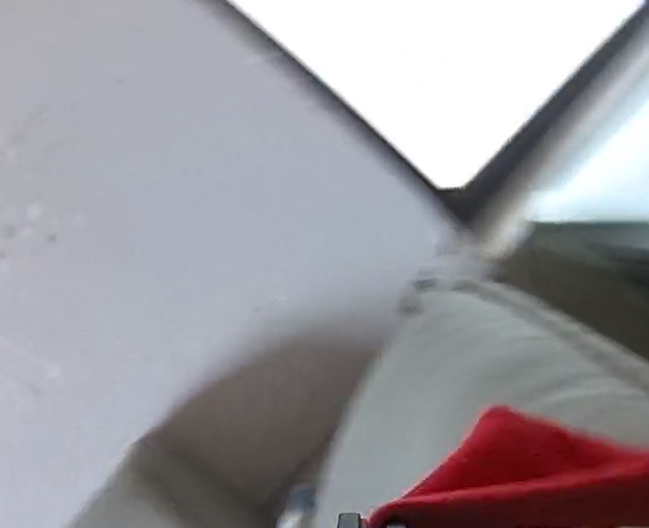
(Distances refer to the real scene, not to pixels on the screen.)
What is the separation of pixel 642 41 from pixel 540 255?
1.229 feet

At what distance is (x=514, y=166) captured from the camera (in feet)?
2.723

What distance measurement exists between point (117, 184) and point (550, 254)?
42.4 centimetres

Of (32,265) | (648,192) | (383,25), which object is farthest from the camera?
(383,25)

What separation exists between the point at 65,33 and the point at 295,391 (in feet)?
1.400

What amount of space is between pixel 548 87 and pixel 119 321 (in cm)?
57.5

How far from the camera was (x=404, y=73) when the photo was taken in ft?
2.675

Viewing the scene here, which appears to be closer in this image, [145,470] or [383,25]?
[145,470]

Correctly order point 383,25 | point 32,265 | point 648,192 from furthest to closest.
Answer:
point 383,25
point 32,265
point 648,192

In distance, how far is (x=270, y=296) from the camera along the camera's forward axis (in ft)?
2.259

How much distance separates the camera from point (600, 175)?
68.8cm

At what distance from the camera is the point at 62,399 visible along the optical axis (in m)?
0.666

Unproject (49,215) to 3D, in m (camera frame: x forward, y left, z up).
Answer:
(0.658, 0.266, 0.054)

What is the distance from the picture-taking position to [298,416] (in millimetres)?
696

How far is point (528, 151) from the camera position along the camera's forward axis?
32.69 inches

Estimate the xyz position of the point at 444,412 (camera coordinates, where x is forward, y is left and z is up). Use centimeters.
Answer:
(43.2, -7.4, -9.1)

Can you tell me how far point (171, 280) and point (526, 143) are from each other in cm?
44.7

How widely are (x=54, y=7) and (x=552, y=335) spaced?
21.97 inches

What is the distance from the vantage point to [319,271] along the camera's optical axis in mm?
694

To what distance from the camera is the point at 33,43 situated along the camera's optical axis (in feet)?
2.128

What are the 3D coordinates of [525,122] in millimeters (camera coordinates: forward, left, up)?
(843, -243, 179)

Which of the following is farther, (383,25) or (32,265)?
(383,25)

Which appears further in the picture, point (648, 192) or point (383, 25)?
point (383, 25)
